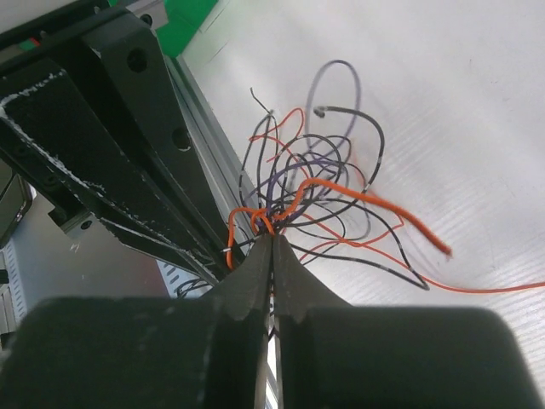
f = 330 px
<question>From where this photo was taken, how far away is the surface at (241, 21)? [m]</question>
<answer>About 0.382 m.</answer>
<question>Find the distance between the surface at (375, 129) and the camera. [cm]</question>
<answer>About 28.8 cm.</answer>
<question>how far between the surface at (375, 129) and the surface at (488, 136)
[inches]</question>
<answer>About 3.3 in.</answer>
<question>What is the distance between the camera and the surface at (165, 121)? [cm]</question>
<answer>About 12.4 cm.</answer>
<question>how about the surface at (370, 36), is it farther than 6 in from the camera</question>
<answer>Yes.</answer>
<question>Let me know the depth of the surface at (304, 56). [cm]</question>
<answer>About 33.3 cm.</answer>
